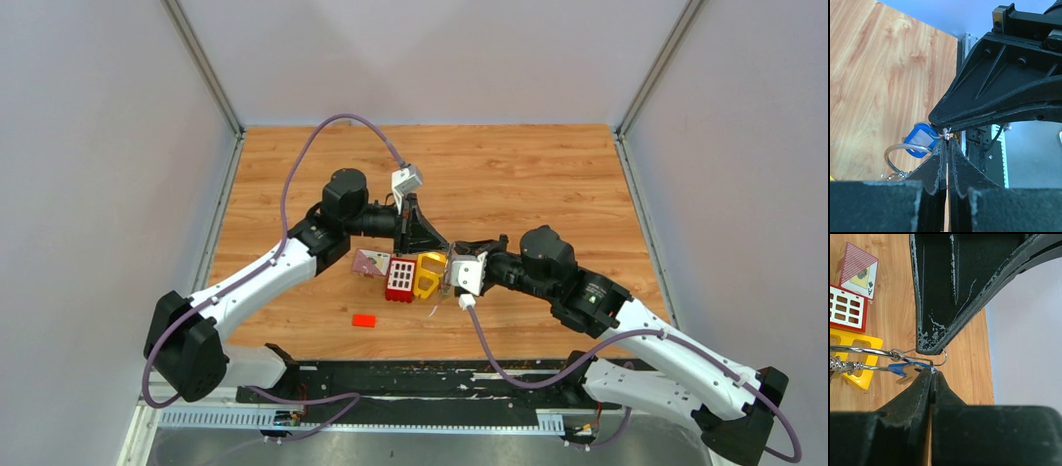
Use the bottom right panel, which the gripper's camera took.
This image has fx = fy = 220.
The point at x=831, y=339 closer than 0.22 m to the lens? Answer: No
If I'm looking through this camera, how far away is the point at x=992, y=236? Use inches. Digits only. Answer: 4.7
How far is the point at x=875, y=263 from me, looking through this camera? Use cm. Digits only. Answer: 40.4
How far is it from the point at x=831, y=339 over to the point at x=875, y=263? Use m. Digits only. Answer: 0.166
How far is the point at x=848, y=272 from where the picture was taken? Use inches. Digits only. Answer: 14.2
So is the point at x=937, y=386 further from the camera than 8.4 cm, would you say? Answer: Yes
